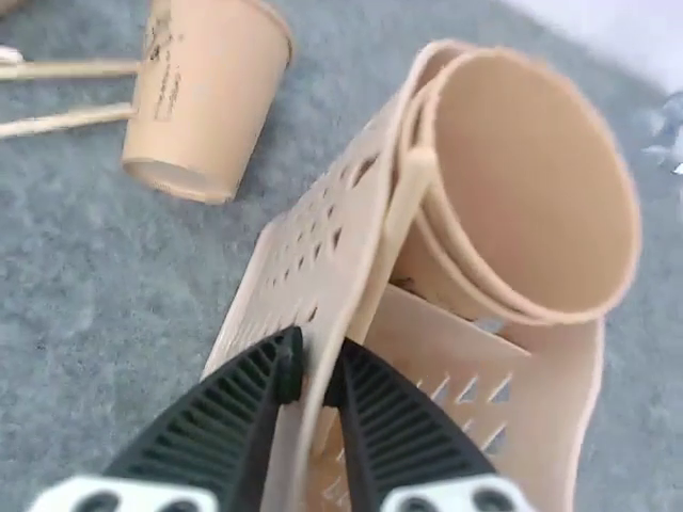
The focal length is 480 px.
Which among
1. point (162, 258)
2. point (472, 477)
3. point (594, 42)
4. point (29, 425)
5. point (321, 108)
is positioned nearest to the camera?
point (472, 477)

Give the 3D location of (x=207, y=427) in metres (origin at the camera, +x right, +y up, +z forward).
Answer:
(-0.027, -0.032, 0.090)

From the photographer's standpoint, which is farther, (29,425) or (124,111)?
(124,111)

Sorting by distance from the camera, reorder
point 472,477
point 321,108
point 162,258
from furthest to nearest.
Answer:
point 321,108 → point 162,258 → point 472,477

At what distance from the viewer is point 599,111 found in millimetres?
445

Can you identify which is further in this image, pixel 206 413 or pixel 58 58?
pixel 58 58

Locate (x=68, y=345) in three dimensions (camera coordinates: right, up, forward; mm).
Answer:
(-127, -40, 217)

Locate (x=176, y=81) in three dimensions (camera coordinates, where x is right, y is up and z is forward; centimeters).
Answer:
(-7.6, 7.6, 20.9)

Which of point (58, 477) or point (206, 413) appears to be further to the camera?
point (58, 477)

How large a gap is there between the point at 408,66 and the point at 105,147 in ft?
0.701

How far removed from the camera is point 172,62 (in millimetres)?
209

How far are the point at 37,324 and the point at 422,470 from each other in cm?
20.0

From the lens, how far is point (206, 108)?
213mm

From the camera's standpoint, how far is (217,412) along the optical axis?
0.307ft

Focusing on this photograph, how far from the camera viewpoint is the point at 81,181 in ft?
0.771

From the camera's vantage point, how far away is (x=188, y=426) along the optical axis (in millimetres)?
89

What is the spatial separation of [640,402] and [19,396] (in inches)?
16.07

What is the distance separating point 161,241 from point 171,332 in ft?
0.151

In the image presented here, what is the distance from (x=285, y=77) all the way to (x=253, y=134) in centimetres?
8.0

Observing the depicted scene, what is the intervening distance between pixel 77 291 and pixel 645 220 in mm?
446

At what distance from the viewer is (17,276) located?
0.214m

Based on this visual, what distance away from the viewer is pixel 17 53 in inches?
8.95

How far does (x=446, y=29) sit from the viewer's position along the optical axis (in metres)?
0.378
